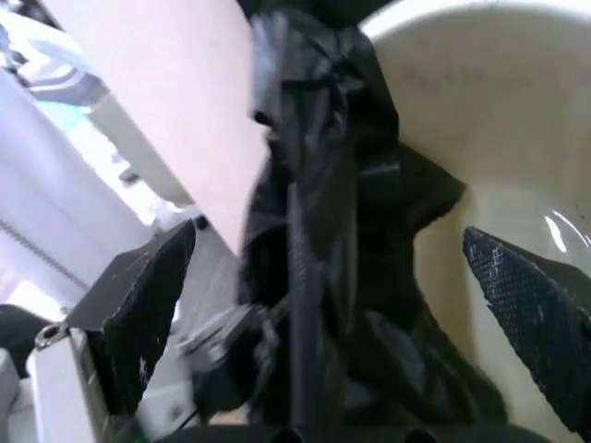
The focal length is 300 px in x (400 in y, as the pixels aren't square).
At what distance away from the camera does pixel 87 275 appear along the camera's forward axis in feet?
3.557

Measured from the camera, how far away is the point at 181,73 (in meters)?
0.523

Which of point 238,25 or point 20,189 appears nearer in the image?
point 238,25

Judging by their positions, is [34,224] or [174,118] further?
[34,224]

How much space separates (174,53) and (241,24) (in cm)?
14.4

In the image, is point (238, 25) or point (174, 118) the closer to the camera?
point (238, 25)

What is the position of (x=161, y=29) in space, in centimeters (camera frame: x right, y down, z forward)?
(-20.9, -23.5, 48.0)

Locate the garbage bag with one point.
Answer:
(322, 232)

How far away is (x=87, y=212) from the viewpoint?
1.088 m

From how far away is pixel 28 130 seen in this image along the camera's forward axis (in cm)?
97.0

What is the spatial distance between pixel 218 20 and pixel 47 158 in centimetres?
92.4

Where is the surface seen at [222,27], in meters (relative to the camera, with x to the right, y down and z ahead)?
(-0.103, -0.220, 0.445)

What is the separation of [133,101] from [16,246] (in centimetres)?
71.0

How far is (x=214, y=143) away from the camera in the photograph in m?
0.610

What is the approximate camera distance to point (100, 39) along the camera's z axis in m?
0.532

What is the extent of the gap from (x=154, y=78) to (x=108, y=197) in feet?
2.539

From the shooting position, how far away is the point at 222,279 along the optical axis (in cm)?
100.5

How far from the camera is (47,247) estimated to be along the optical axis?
1.006 metres
